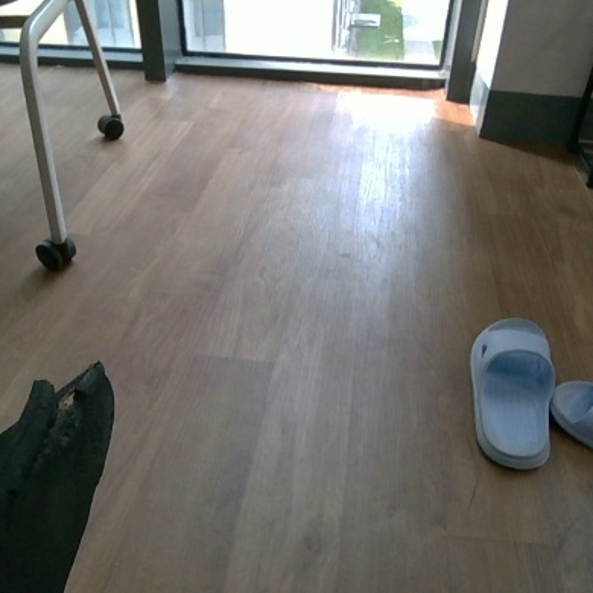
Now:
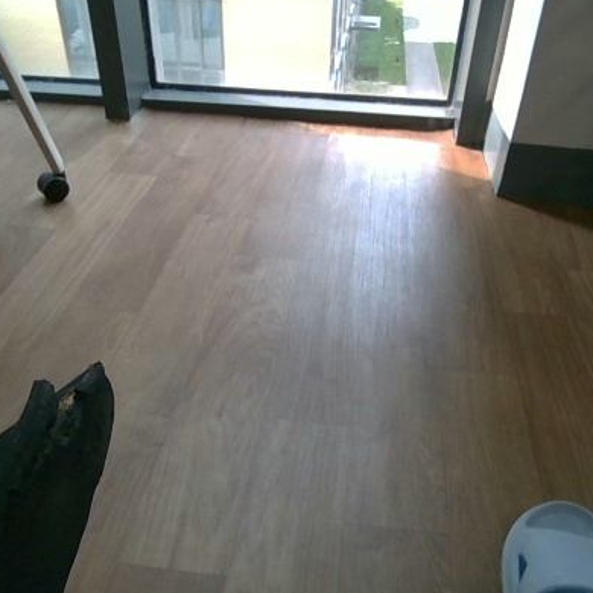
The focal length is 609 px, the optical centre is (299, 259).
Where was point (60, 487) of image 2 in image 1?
on the gripper
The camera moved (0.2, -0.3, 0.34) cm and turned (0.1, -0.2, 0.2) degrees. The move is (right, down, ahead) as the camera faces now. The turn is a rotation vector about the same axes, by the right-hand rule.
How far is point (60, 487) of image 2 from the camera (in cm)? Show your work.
Match in image 1: it moves with the camera, so can't triangulate
Depth by eye ~ 8.1 cm
